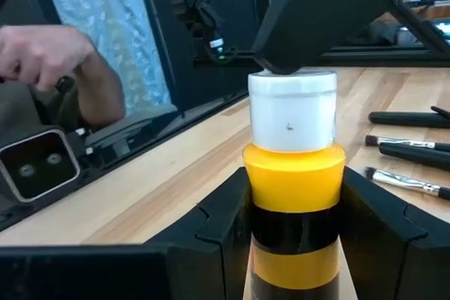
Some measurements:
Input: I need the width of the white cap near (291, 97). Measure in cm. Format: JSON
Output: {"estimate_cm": 2.4}
